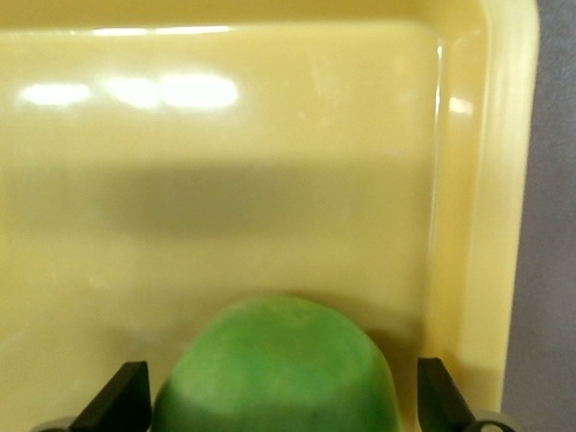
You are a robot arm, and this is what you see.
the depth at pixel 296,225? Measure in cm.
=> 17.1 centimetres
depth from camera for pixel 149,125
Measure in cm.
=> 18.1 centimetres
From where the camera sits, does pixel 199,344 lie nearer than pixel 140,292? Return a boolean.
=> true
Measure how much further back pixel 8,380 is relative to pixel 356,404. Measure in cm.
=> 9.7 centimetres
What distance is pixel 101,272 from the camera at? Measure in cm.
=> 20.0 centimetres
